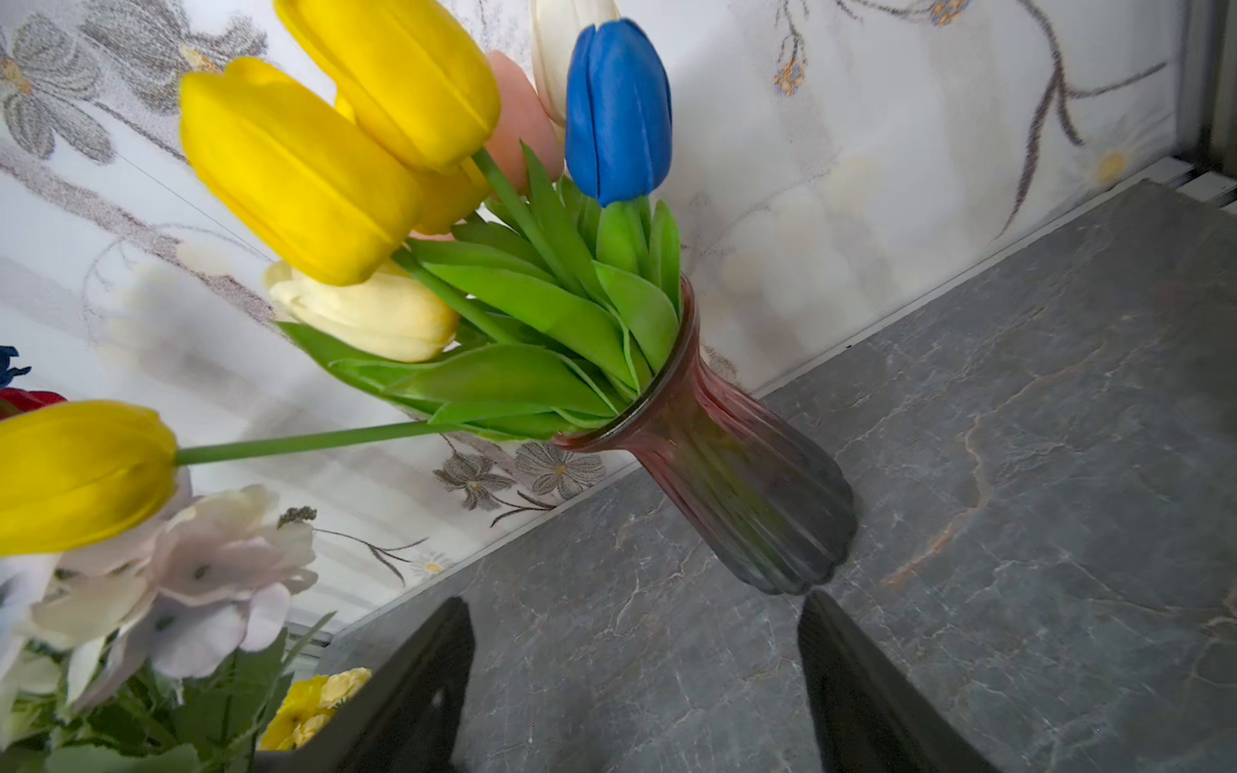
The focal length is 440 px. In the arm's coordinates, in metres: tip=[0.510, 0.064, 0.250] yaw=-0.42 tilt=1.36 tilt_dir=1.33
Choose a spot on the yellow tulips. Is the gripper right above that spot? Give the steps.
Yellow tulips: at (301, 167)
Going straight down, the gripper lands: below the picture
Gap right in the picture ≈ -0.010 m
Gap up in the picture ≈ 0.059 m
Picture right, in the arm's axes = (cos(yaw), sin(yaw)) = (cos(-0.42), sin(-0.42)) = (0.913, -0.408)
Picture up, in the arm's axes = (-sin(yaw), cos(yaw)) = (0.408, 0.913)
Move = gap right * picture right + gap up * picture up = -0.010 * (0.913, -0.408) + 0.059 * (0.408, 0.913) = (0.015, 0.058) m
New position = tip + move = (0.510, 0.064) + (0.015, 0.058) = (0.525, 0.122) m
Distance to move = sqrt(0.015^2 + 0.058^2) = 0.060 m
Lined up (within 0.02 m)? 0.060 >= 0.02, so no
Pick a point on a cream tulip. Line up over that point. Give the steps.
Cream tulip: at (375, 313)
Going straight down, the gripper lands: below the picture
Gap right in the picture ≈ -0.038 m
Gap up in the picture ≈ 0.067 m
Picture right, in the arm's axes = (cos(yaw), sin(yaw)) = (cos(-0.42), sin(-0.42)) = (0.913, -0.408)
Picture up, in the arm's axes = (-sin(yaw), cos(yaw)) = (0.408, 0.913)
Move = gap right * picture right + gap up * picture up = -0.038 * (0.913, -0.408) + 0.067 * (0.408, 0.913) = (-0.007, 0.077) m
New position = tip + move = (0.510, 0.064) + (-0.007, 0.077) = (0.503, 0.141) m
Distance to move = sqrt((-0.007)^2 + 0.077^2) = 0.077 m
Already lined up (within 0.02 m)? 0.077 >= 0.02, so no
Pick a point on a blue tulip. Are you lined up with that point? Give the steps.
Blue tulip: at (620, 111)
Going straight down, the gripper lands: below the picture
Gap right in the picture ≈ 0.042 m
Gap up in the picture ≈ 0.099 m
Picture right, in the arm's axes = (cos(yaw), sin(yaw)) = (cos(-0.42), sin(-0.42)) = (0.913, -0.408)
Picture up, in the arm's axes = (-sin(yaw), cos(yaw)) = (0.408, 0.913)
Move = gap right * picture right + gap up * picture up = 0.042 * (0.913, -0.408) + 0.099 * (0.408, 0.913) = (0.079, 0.073) m
New position = tip + move = (0.510, 0.064) + (0.079, 0.073) = (0.589, 0.137) m
Distance to move = sqrt(0.079^2 + 0.073^2) = 0.108 m
Lined up (within 0.02 m)? 0.108 >= 0.02, so no
